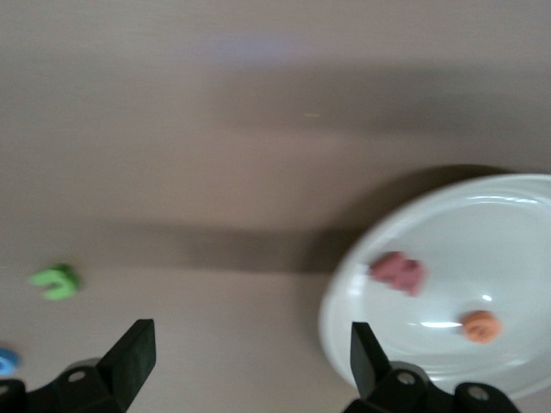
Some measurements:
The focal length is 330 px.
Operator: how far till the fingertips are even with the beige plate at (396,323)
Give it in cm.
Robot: 7.6 cm
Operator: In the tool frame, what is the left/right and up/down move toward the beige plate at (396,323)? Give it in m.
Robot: right by 0.099 m, down by 0.034 m
